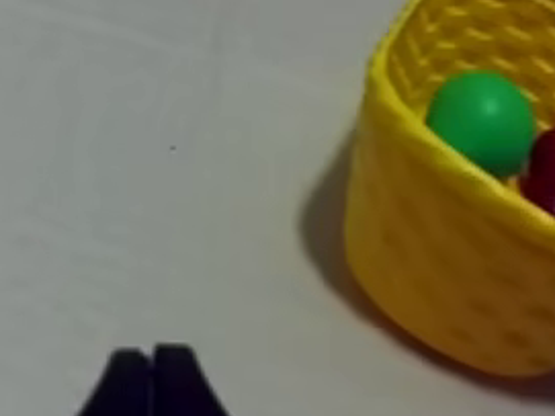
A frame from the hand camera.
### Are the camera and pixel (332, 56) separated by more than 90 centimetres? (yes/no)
No.

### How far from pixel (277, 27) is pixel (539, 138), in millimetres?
180 millimetres.

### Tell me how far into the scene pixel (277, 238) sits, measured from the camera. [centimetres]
37.6 centimetres.

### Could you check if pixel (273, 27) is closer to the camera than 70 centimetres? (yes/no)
Yes.

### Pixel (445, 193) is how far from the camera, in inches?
11.7 inches.

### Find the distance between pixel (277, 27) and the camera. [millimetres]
506 millimetres.

